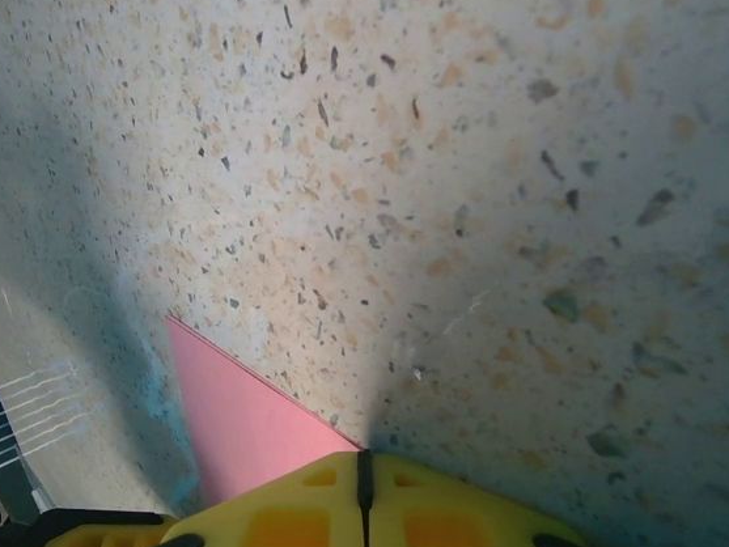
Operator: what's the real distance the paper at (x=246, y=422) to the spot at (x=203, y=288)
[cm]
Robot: approx 3.5 cm
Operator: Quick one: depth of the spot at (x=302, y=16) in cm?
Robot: 7.1 cm from the camera.
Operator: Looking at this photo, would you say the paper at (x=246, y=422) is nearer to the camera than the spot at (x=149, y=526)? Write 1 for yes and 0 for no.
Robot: 1
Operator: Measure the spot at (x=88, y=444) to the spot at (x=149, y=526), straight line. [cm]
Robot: Estimated: 15.2 cm.
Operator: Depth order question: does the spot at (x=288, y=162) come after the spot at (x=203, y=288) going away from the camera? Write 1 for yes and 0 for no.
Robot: 0
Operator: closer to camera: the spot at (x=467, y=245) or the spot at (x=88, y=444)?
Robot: The spot at (x=467, y=245) is closer.
